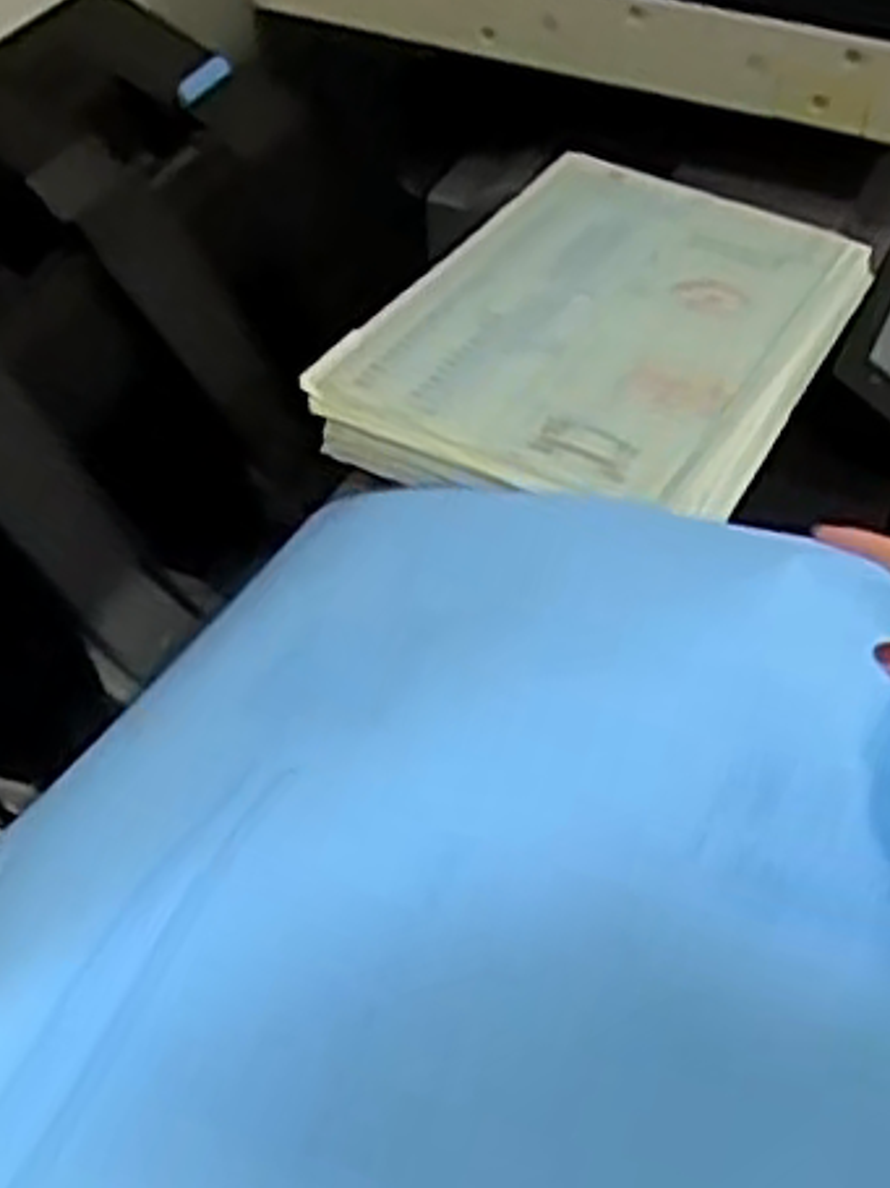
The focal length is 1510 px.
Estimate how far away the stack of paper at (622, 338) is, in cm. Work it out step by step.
Endpoints: (302, 374), (819, 371)
Real size ≈ 28.4 cm
Size in the image = sqrt((819 - 302)^2 + (374 - 371)^2) = 517 px
Distance from the camera = focal length * real size / size in the image = 1510 * 28.4 / 517 = 82.9 cm
